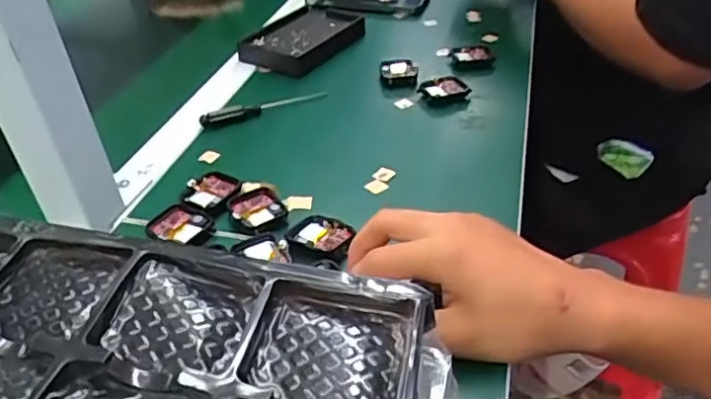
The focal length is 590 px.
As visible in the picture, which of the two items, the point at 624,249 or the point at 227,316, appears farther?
the point at 624,249

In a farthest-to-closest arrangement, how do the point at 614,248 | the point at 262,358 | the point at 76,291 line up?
the point at 614,248 → the point at 76,291 → the point at 262,358

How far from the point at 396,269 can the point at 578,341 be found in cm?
10.7

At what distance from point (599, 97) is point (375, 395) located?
0.791m

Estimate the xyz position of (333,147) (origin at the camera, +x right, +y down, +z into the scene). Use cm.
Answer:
(-2.3, -5.4, 62.1)

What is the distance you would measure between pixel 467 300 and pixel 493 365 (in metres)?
0.043

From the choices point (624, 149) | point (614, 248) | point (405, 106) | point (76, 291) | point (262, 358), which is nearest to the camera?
point (262, 358)

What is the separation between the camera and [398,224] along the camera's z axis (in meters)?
0.359

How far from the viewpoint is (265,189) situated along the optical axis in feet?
1.507

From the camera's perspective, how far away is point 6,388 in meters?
0.196

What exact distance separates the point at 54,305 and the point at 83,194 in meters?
0.216

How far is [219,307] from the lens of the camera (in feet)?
0.708

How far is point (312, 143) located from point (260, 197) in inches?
6.85

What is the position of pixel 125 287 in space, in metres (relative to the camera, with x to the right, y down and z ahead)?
(-0.086, 0.033, 0.222)

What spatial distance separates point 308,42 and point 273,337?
19.93 inches

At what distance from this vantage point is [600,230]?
0.834 meters

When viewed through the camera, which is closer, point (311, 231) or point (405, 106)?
point (311, 231)

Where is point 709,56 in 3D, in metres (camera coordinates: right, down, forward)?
(0.331, -0.133, 0.552)

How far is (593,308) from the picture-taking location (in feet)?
1.066

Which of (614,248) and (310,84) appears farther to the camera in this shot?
(614,248)

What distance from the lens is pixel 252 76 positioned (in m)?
0.680

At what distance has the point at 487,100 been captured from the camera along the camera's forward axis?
0.587 metres

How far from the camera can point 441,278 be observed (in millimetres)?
328
